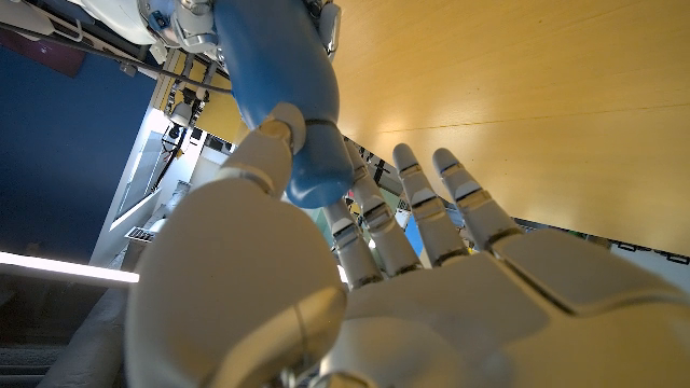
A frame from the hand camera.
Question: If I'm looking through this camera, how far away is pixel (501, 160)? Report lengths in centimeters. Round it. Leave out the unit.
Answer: 73

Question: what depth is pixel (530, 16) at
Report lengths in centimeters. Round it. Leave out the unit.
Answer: 31

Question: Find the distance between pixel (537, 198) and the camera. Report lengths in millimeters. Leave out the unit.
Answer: 899

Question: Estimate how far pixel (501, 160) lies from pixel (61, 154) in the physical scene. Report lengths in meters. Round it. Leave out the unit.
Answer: 5.13

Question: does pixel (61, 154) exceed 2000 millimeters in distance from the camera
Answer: Yep

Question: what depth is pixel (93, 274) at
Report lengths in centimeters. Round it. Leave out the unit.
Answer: 226

